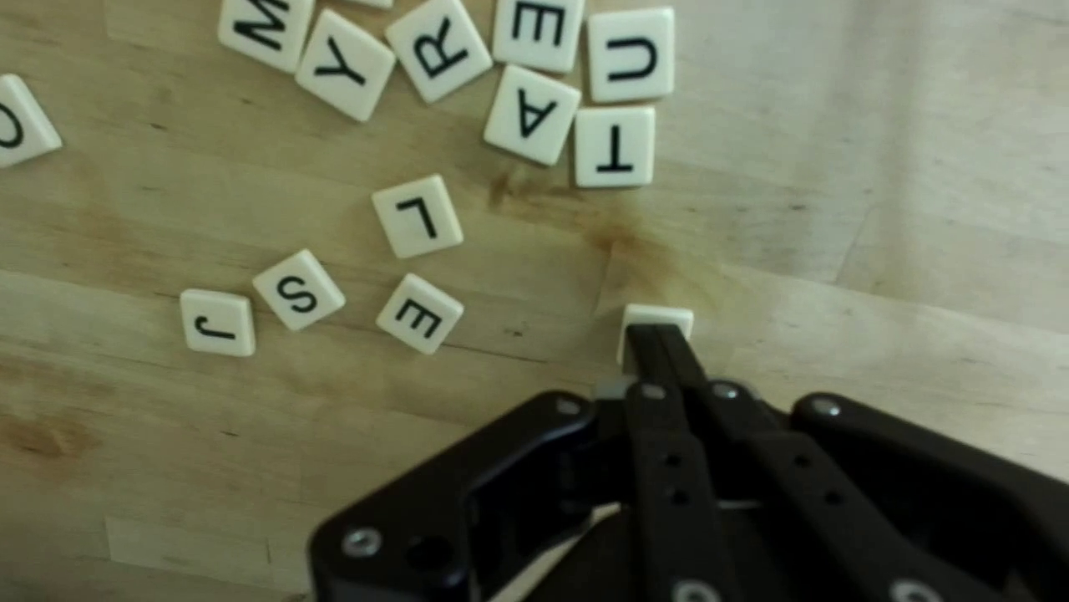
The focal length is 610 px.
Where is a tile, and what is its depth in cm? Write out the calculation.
Position in the image: (536, 103)
Opposite edges: (517, 153), (545, 77)
Apparent size = √((545 - 517)² + (153 - 77)²) = 81 px
Actual size ≈ 1.9 cm
Distance = focal length · actual size / apparent size = 610 · 1.9 / 81 = 14.3 cm
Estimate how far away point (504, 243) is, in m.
0.164
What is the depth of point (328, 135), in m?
0.153
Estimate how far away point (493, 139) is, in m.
0.149
